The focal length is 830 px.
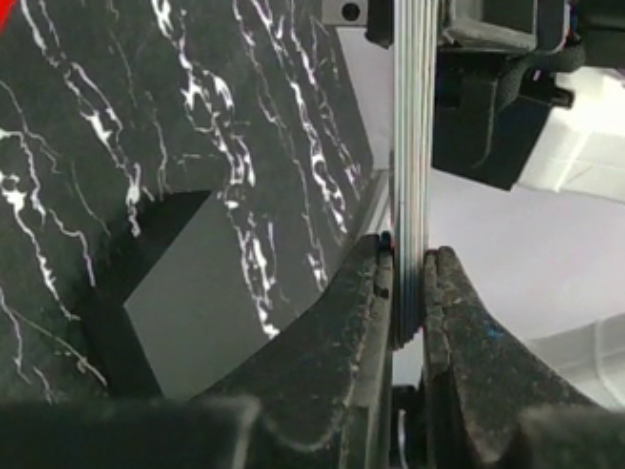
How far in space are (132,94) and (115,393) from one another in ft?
0.482

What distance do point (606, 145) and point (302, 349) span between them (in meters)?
0.305

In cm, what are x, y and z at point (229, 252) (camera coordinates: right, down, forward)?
(-4.3, 0.9, 46.4)

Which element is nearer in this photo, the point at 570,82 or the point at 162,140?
the point at 570,82

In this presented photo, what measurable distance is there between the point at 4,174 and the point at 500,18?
213mm

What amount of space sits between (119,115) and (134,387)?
131mm

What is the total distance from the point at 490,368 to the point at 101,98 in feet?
1.145

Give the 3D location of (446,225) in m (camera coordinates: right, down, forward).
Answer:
(0.145, -0.010, 0.869)

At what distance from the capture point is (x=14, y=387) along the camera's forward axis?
34.8 cm

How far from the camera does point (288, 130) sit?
0.606 meters

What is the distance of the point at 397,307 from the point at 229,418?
0.095 metres

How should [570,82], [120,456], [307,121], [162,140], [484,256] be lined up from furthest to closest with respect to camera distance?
[484,256] > [307,121] > [162,140] > [570,82] > [120,456]

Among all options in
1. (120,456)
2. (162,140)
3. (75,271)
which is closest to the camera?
(120,456)

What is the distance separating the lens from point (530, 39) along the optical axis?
23.3 centimetres

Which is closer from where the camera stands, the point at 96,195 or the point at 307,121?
the point at 96,195

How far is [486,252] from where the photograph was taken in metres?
0.876

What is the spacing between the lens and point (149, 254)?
40.5cm

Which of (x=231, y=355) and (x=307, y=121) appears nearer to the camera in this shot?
(x=231, y=355)

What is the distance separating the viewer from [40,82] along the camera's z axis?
1.208 ft

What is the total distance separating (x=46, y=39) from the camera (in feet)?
1.216

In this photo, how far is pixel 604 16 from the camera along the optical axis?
31.8 centimetres

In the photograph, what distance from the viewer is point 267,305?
557 mm

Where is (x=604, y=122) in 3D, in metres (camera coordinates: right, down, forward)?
(0.132, -0.050, 0.356)
